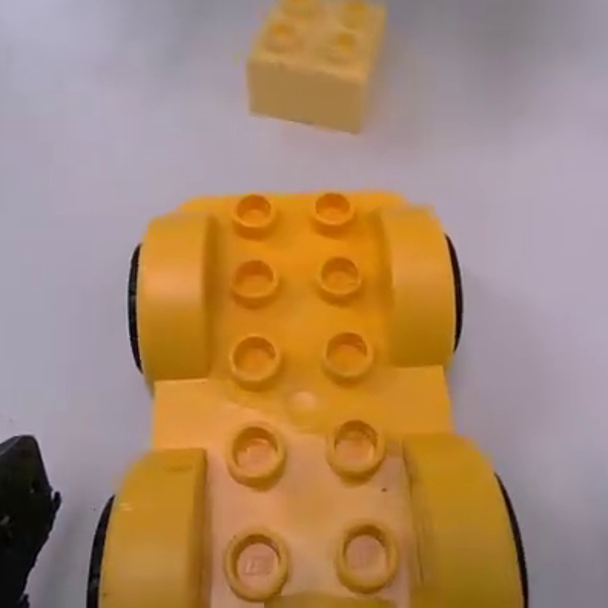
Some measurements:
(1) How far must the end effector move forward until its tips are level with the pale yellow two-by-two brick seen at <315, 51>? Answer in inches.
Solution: Roughly 3.7 in.
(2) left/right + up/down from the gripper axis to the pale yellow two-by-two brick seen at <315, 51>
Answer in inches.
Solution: 0.3 in to the left / 2.0 in up.
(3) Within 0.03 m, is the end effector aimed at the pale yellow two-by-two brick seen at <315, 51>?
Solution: No.
